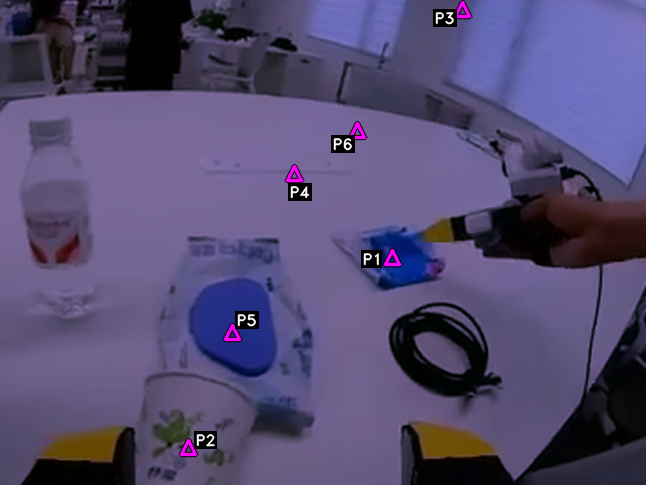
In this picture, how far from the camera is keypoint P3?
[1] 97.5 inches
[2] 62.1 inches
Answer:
1
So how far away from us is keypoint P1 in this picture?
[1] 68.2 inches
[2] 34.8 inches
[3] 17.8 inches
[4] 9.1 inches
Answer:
3
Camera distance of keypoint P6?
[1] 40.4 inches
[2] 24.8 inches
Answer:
1
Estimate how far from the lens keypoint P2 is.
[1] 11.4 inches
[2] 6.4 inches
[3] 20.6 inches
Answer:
2
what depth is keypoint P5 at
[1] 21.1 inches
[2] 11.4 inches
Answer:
2
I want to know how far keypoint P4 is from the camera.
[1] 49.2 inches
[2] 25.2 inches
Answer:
2
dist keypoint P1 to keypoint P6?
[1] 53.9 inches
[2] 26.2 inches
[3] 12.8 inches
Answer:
2
